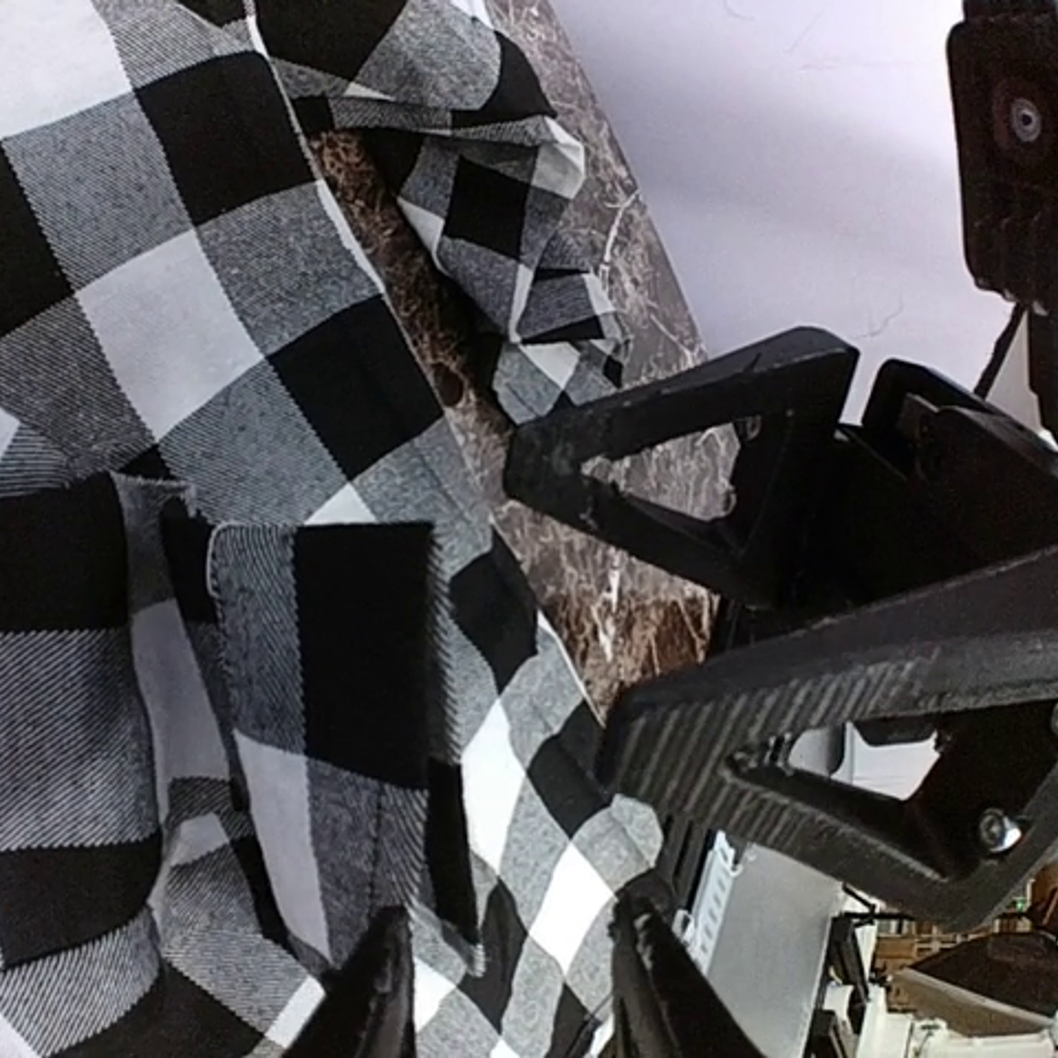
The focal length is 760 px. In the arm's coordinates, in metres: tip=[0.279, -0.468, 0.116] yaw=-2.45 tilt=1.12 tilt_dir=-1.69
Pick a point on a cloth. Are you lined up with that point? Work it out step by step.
Cloth: pixel (197, 682)
Where the gripper would land, going straight down: (161, 845)
Offset right in the picture ≈ 0.008 m
Offset up in the picture ≈ 0.036 m
Picture right, in the arm's axes = (cos(yaw), sin(yaw)) = (cos(-2.45), sin(-2.45)) = (-0.770, -0.638)
Picture up, in the arm's axes = (-sin(yaw), cos(yaw)) = (0.638, -0.770)
Move = offset right · picture right + offset up · picture up = 0.008 · (-0.770, -0.638) + 0.036 · (0.638, -0.770) = (0.017, -0.033) m
Target = tip + move = (0.279, -0.468) + (0.017, -0.033) = (0.296, -0.501) m
Length of the move = √(0.017² + (-0.033)²) = 0.037 m
Lined up (within 0.02 m)? 0.037 ≥ 0.02, so no
